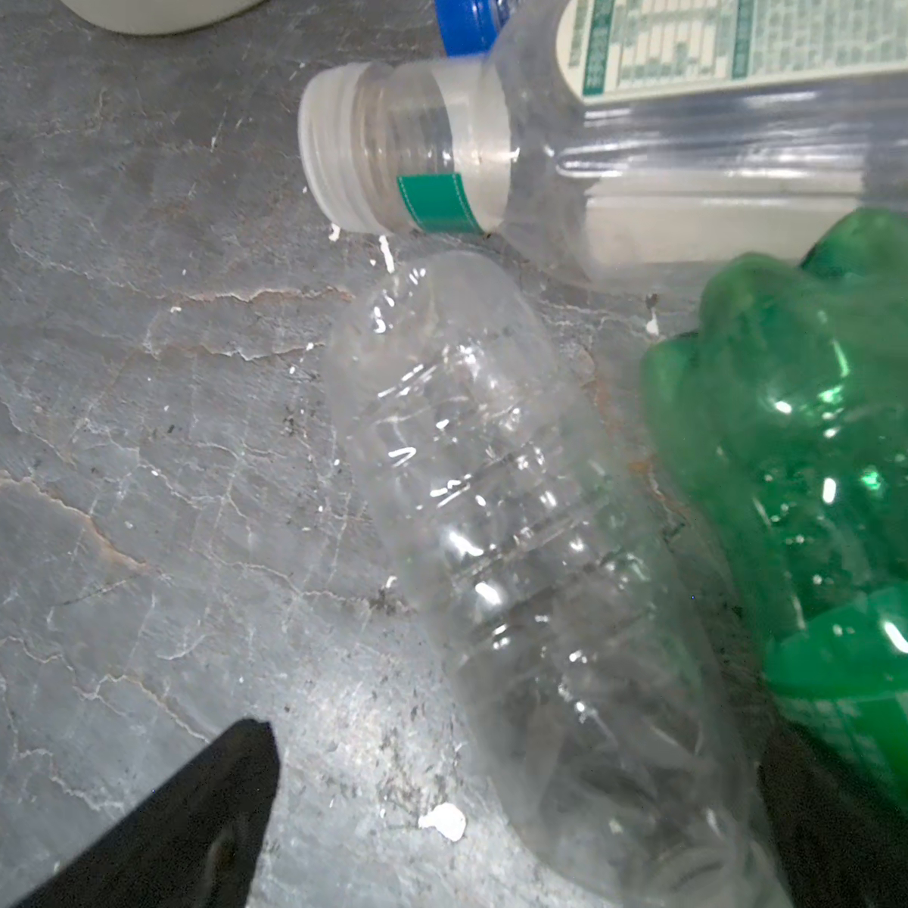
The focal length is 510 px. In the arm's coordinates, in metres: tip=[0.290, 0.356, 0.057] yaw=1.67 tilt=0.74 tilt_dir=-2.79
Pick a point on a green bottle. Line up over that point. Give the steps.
Green bottle: at (885, 471)
Going straight down, the gripper lands at: (550, 696)
Offset right in the picture ~ 0.061 m
Offset up in the picture ~ 0.041 m
Picture right, in the arm's axes = (cos(yaw), sin(yaw)) = (cos(1.67), sin(1.67)) = (-0.099, 0.995)
Picture up, in the arm's axes = (-sin(yaw), cos(yaw)) = (-0.995, -0.099)
Move = offset right * picture right + offset up * picture up = 0.061 * (-0.099, 0.995) + 0.041 * (-0.995, -0.099) = (-0.047, 0.057) m
Target = tip + move = (0.290, 0.356) + (-0.047, 0.057) = (0.243, 0.413) m
Length of the move = sqrt((-0.047)**2 + 0.057**2) = 0.074 m
Lined up before the move (within 0.02 m)? 0.074 >= 0.02, so no
